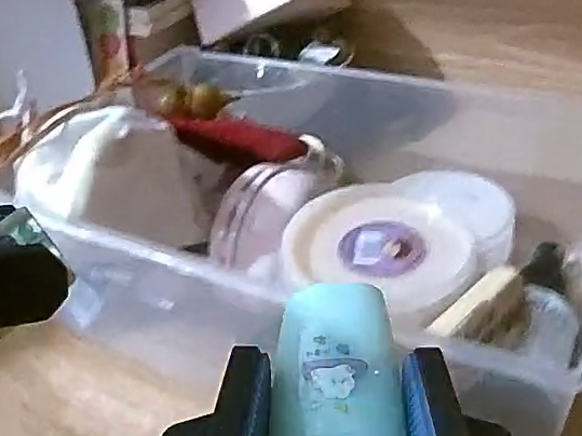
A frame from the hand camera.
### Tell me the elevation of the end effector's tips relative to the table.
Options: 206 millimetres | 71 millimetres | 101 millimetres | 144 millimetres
101 millimetres

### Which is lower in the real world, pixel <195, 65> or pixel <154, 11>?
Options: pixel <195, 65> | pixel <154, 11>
pixel <195, 65>

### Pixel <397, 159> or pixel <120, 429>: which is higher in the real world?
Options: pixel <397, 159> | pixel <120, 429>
pixel <397, 159>

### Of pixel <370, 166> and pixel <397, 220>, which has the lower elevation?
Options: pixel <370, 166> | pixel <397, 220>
pixel <370, 166>

